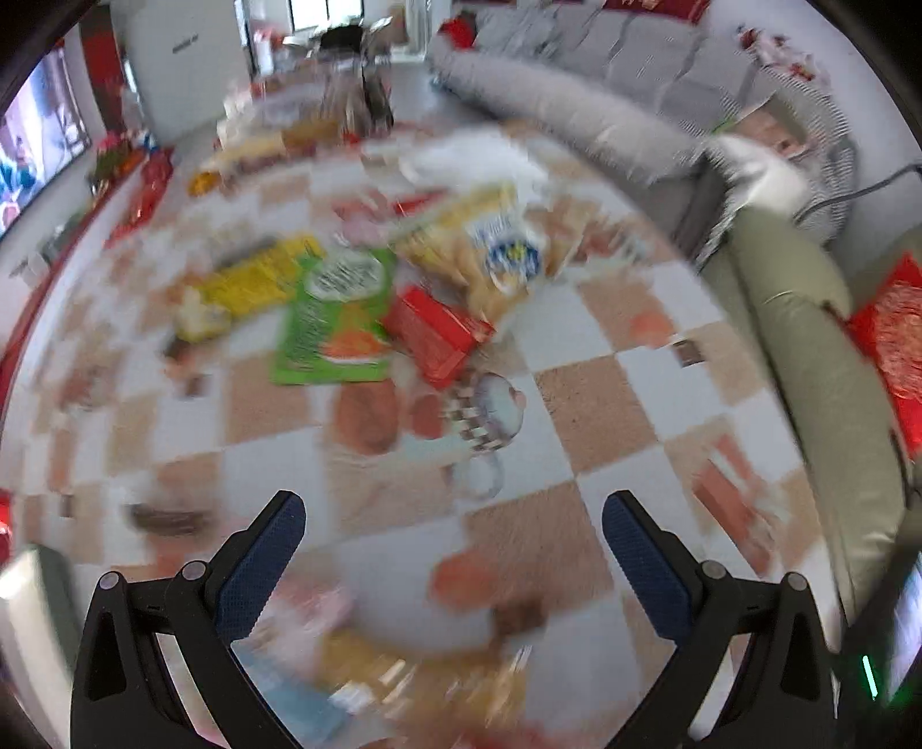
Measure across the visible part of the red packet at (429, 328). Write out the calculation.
True size ≈ 5.4 cm
Opposite edges: (395, 300), (466, 360)
Size in pixels = sqrt((466 - 395)^2 + (360 - 300)^2) = 93 px
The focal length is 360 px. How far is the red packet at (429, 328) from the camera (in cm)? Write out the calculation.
Depth = focal length * true size / size in pixels = 360 * 5.4 / 93 = 20.9 cm
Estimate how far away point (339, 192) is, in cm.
31.2
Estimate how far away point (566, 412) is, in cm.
19.7
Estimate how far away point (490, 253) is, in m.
0.21
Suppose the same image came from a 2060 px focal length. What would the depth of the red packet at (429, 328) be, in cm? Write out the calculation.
Depth = focal length * true size / size in pixels = 2060 * 5.4 / 93 = 119.6 cm
